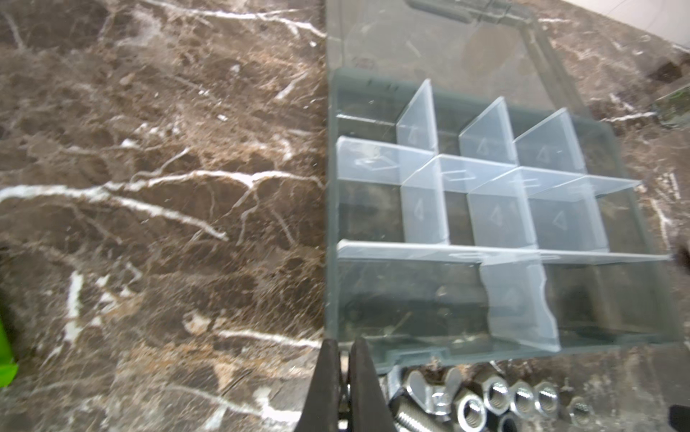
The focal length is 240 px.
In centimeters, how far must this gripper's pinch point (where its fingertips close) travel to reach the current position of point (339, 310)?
9.2

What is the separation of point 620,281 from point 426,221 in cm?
21.8

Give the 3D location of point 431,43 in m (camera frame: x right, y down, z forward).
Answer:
(0.107, -0.194, 0.293)

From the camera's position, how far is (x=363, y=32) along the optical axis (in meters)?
0.271

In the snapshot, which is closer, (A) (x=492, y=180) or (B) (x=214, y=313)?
(B) (x=214, y=313)

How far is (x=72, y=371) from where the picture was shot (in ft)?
0.467

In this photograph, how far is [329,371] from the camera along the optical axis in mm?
75

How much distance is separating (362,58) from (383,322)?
0.246m

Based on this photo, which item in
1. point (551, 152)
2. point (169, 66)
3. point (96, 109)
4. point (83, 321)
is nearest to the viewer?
point (83, 321)

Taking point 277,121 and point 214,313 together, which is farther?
point 277,121

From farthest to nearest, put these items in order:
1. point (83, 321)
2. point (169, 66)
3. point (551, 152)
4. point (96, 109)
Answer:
1. point (551, 152)
2. point (169, 66)
3. point (96, 109)
4. point (83, 321)

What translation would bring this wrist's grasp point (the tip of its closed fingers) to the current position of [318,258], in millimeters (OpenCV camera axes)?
(-19, -19, 100)

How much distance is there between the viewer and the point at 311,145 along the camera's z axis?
0.219 m

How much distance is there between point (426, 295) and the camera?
20.5 centimetres

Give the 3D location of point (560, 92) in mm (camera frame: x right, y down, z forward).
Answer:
(295, -155, 327)

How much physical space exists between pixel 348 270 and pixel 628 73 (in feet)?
1.822

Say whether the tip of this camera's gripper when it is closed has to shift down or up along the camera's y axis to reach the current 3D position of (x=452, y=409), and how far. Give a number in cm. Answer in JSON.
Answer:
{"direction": "down", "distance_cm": 8.5}

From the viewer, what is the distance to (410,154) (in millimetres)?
180

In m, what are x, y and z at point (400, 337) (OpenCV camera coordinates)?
(0.045, 0.090, 0.192)

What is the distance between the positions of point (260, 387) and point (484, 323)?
18.5 centimetres

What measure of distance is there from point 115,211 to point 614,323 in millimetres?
437

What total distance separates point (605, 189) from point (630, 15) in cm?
48.7

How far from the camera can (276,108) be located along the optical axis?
0.723 feet

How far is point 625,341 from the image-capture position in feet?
0.601

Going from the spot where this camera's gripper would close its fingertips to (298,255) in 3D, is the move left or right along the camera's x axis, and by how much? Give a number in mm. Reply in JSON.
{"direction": "left", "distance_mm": 34}

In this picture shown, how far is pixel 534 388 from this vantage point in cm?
19.5
